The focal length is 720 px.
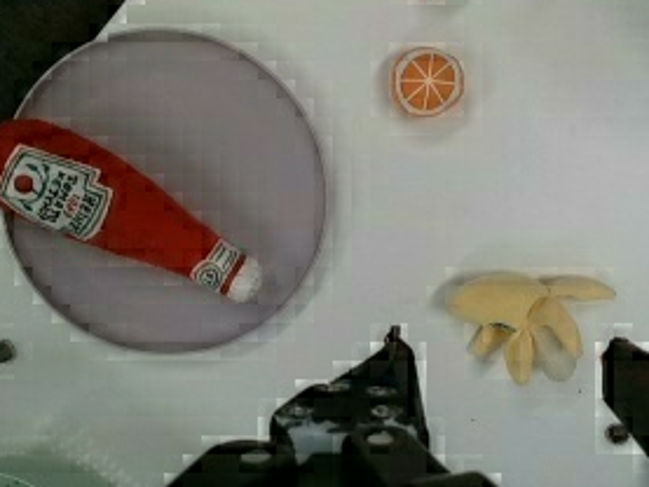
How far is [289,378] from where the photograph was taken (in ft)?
1.897

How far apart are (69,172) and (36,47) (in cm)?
100.6

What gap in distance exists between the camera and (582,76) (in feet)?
1.903

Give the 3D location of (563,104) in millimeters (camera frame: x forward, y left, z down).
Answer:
(580, -195, -114)

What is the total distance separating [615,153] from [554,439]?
0.237 m

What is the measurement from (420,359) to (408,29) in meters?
0.268

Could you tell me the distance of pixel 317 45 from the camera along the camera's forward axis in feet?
1.929

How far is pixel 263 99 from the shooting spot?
58.5cm

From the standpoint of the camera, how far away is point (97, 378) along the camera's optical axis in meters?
0.582

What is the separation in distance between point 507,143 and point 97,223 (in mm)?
321

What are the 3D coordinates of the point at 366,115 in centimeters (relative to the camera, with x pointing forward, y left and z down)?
(58.3, -3.4, -10.3)

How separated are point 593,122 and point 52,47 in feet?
3.734

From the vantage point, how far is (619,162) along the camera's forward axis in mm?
577

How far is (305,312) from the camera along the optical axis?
0.581m

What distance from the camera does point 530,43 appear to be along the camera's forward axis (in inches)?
22.90

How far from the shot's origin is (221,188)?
0.581 metres

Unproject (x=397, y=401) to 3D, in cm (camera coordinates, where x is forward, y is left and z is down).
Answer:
(12.6, -1.3, 2.8)

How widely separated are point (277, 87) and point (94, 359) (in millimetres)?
259
